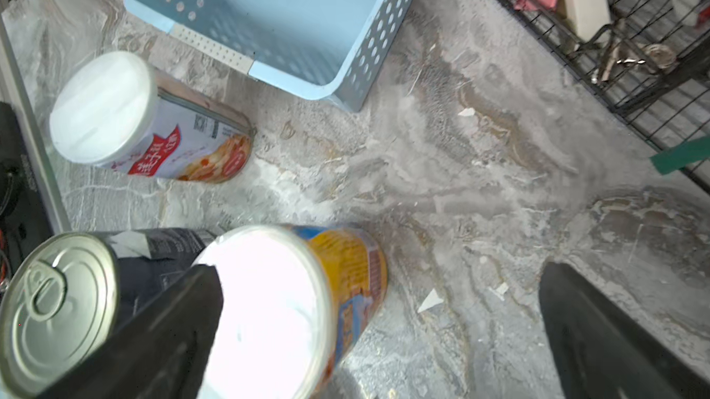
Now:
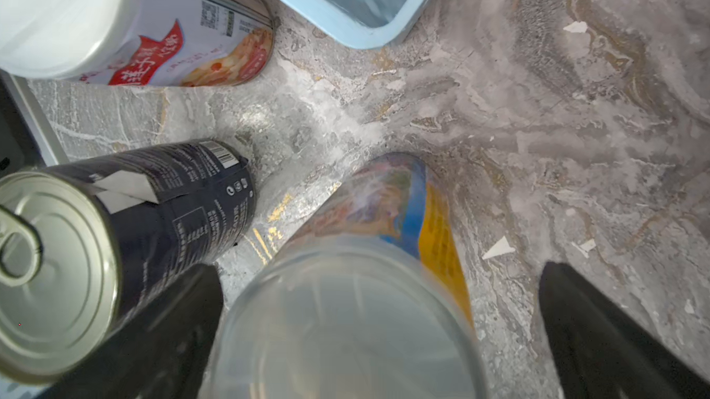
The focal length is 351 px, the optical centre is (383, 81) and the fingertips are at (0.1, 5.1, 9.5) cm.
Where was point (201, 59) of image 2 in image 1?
[193, 155]
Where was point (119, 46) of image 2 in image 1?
[140, 140]
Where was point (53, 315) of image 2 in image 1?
[63, 342]
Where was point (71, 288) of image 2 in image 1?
[81, 317]
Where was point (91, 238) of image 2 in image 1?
[102, 277]
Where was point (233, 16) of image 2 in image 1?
[218, 125]
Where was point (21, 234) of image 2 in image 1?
[54, 279]
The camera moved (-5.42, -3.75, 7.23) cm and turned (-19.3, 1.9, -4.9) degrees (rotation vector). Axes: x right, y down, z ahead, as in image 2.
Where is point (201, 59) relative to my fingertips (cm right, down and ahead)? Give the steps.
Same point in image 1: (193, 155)
Lens distortion: small, but non-square pixels can throw off triangulation
Depth by eye ≈ 17.5 cm
Right of the camera = (x − centre x) × depth / focal length = (201 − 383) × 17.5 / 351 = -9.1 cm
Down from the camera = (y − centre y) × depth / focal length = (59 − 81) × 17.5 / 351 = -1.1 cm
Offset = (right, down, depth) − fingertips = (-9.1, -1.1, 17.5) − (0.1, 5.1, 9.5) = (-9.2, -6.2, 8.0) cm
Between the fingers? no
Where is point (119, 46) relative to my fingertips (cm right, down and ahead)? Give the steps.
Same point in image 1: (140, 140)
Lens distortion: small, but non-square pixels can throw off triangulation
Depth by eye ≈ 13.1 cm
Right of the camera = (x − centre x) × depth / focal length = (119 − 383) × 13.1 / 351 = -9.9 cm
Down from the camera = (y − centre y) × depth / focal length = (46 − 81) × 13.1 / 351 = -1.3 cm
Offset = (right, down, depth) − fingertips = (-9.9, -1.3, 13.1) − (0.1, 5.1, 9.5) = (-10.0, -6.4, 3.6) cm
Between the fingers? no
